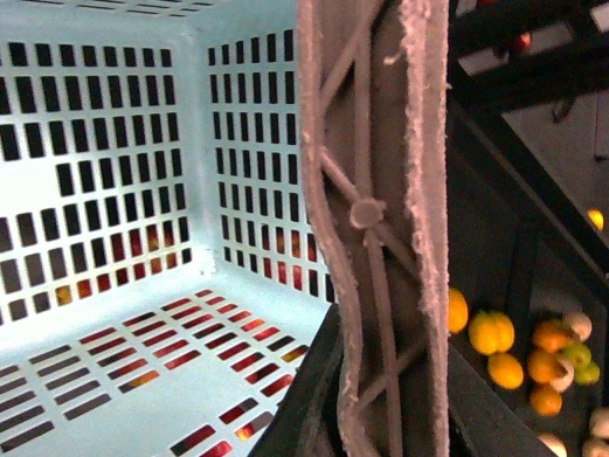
point (x=435, y=179) depth (from camera): 6.9 centimetres
depth of point (x=395, y=433): 7.0 centimetres
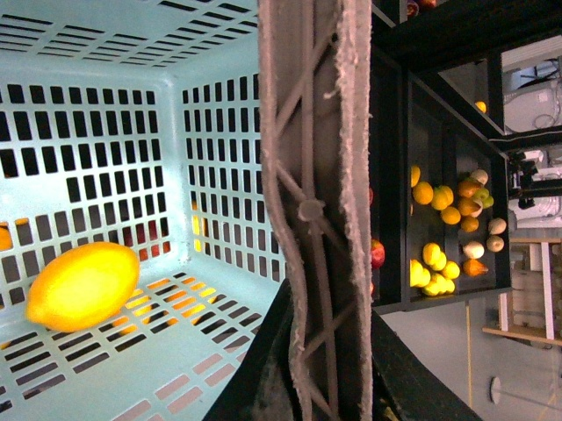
point (x=78, y=341) depth (from camera): 26.8 centimetres
depth of point (x=219, y=253): 34.5 centimetres
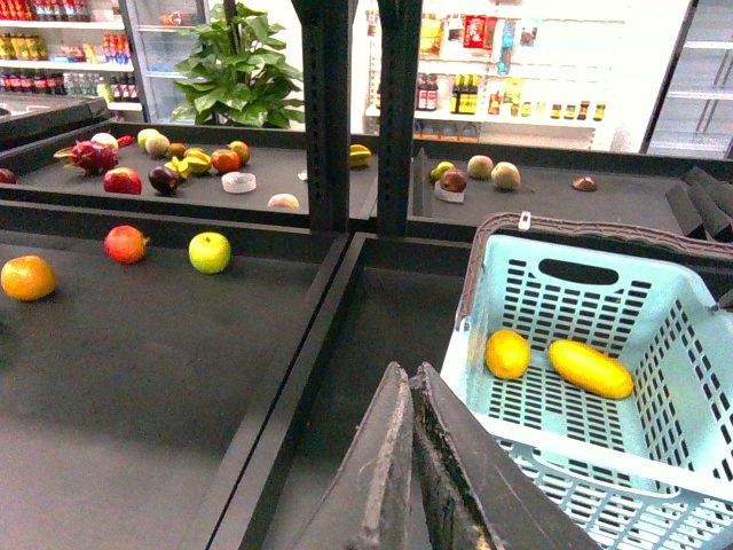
point (x=446, y=361) depth (from camera): 43.4 centimetres
depth of point (x=669, y=273): 60.7 centimetres
